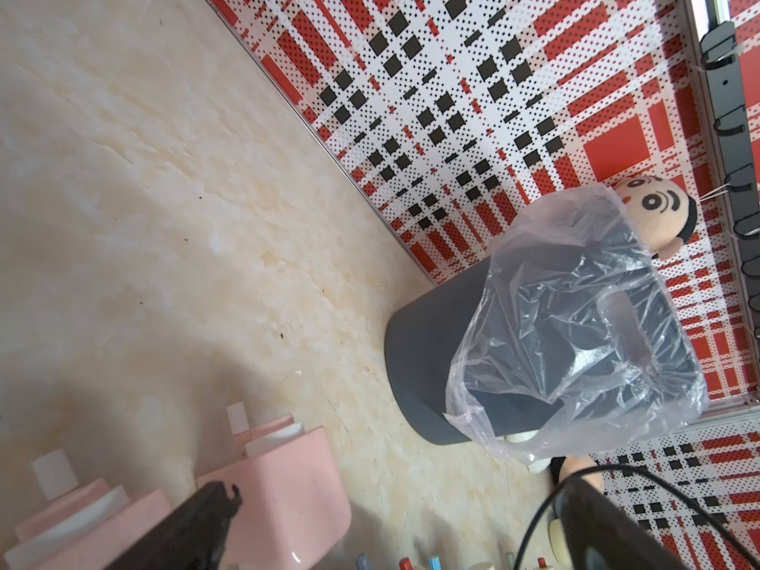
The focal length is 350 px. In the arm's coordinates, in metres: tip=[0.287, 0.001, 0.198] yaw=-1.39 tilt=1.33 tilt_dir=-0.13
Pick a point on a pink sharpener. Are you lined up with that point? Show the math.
Pink sharpener: pixel (290, 498)
Going straight down, the gripper lands at: (120, 557)
Gap right in the image ≈ 0.045 m
Gap up in the image ≈ 0.023 m
Image right, in the arm's axes = (cos(yaw), sin(yaw)) = (cos(-1.39), sin(-1.39)) = (0.180, -0.984)
Image up, in the arm's axes = (-sin(yaw), cos(yaw)) = (0.984, 0.180)
Move = gap right × image right + gap up × image up = 0.045 × (0.180, -0.984) + 0.023 × (0.984, 0.180) = (0.031, -0.040) m
Target = tip + move = (0.287, 0.001) + (0.031, -0.040) = (0.318, -0.039) m
Length of the move = √(0.031² + (-0.040)²) = 0.051 m
Lined up (within 0.02 m)? 0.051 ≥ 0.02, so no
